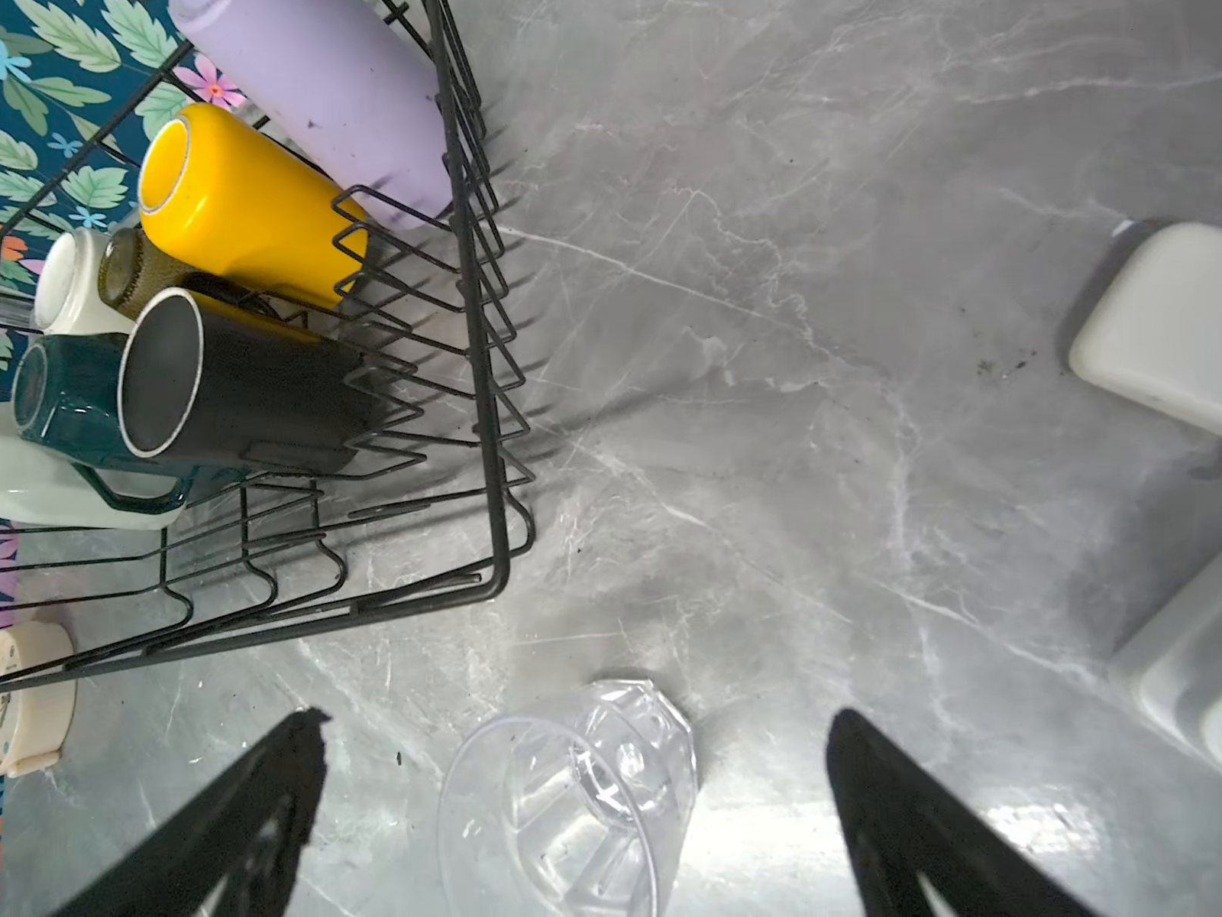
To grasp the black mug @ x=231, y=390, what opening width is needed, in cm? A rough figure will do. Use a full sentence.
The span of the black mug @ x=231, y=390 from edge to edge is 7 cm.
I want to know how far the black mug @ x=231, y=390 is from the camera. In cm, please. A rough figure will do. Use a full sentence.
Relative to the camera, the black mug @ x=231, y=390 sits at a depth of 24 cm.
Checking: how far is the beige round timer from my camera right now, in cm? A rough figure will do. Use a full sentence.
The estimated depth of the beige round timer from the camera is 46 cm.
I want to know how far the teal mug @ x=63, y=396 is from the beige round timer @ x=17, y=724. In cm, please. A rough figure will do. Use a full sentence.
The actual distance between the teal mug @ x=63, y=396 and the beige round timer @ x=17, y=724 is close to 39 cm.
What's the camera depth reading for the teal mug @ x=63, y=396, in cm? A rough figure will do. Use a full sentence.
The estimated depth of the teal mug @ x=63, y=396 from the camera is 27 cm.
